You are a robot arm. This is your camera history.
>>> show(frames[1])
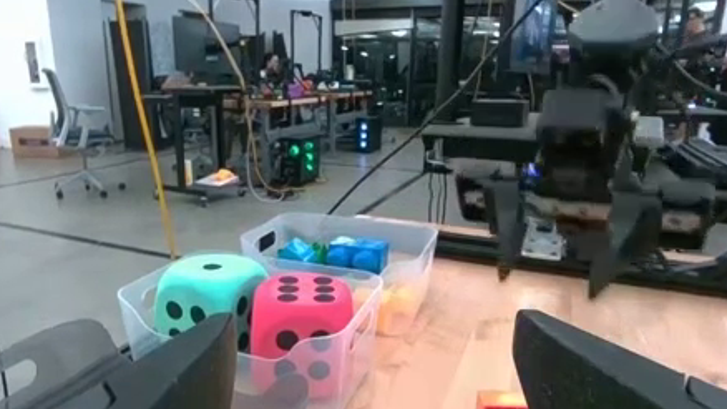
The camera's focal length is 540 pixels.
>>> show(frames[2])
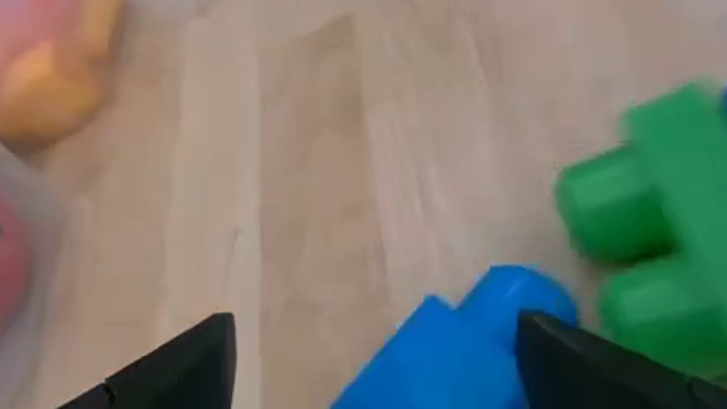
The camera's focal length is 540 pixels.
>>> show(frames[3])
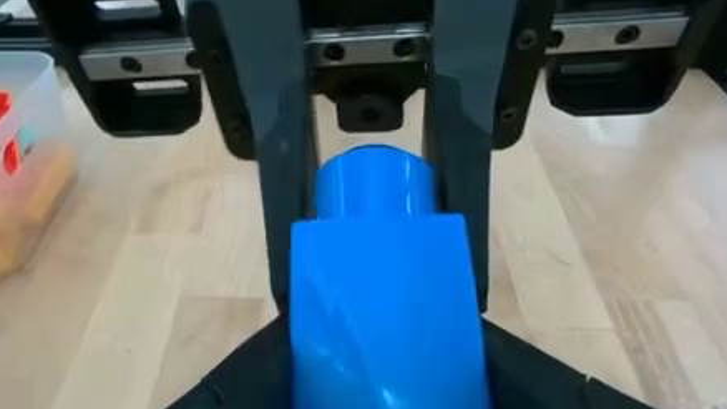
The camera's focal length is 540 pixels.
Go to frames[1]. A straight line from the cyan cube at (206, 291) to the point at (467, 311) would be 0.30 m long.
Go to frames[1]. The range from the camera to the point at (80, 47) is 5.52 m.
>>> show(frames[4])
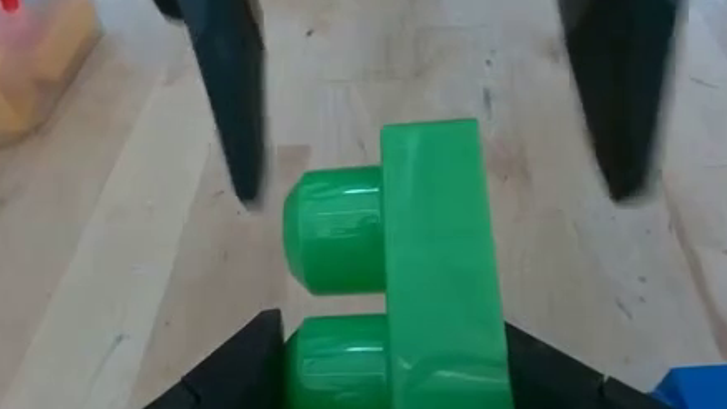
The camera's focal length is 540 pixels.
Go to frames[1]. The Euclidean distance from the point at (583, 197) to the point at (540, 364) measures 0.36 m.
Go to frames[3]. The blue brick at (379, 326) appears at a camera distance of 0.09 m.
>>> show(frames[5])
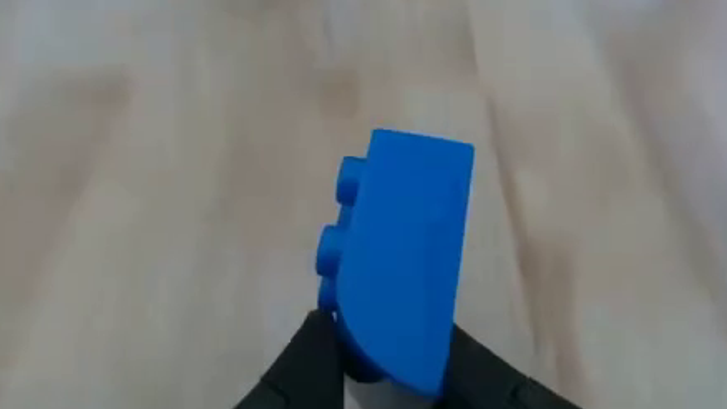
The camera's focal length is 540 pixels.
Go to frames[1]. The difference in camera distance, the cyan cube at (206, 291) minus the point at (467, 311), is -0.16 m.
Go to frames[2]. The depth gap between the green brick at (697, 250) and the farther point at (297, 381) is 0.06 m.
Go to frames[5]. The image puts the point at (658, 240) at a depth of 0.16 m.
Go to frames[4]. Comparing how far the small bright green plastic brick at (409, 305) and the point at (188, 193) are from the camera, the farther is the point at (188, 193).
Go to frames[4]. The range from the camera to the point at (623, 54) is 0.12 m.
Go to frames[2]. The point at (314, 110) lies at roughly 0.23 m from the camera.
